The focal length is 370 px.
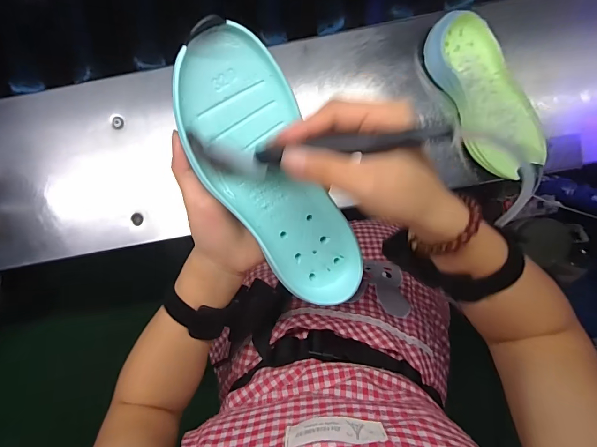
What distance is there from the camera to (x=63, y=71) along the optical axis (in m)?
0.581

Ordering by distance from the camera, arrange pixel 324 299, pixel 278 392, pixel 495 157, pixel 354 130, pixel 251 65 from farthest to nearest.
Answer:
1. pixel 495 157
2. pixel 278 392
3. pixel 324 299
4. pixel 251 65
5. pixel 354 130

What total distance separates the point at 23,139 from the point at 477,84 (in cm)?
63.4

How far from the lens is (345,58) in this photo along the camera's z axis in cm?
52.7

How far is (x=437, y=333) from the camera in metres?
0.471

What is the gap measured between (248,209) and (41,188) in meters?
0.412

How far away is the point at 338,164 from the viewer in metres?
0.224

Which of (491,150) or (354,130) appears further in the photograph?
(491,150)

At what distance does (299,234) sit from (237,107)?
10.8 cm

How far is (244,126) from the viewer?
277 millimetres

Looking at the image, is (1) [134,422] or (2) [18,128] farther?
(2) [18,128]

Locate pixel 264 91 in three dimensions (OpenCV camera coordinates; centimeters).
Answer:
(-2.5, -9.4, 27.3)

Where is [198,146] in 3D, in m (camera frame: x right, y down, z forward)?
(-0.072, -0.054, 0.267)

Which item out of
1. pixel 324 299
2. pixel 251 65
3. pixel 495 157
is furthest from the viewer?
pixel 495 157

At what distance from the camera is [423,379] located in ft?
1.295

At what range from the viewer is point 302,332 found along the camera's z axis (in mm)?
408

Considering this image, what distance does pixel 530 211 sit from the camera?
596mm

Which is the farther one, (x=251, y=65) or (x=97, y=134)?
(x=97, y=134)

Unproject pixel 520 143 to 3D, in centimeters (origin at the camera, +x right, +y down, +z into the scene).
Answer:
(29.6, -10.4, 50.9)

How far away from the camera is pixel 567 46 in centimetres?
55.3

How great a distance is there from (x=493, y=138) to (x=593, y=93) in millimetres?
168

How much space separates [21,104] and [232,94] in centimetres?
42.9

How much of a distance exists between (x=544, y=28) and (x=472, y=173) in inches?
9.19
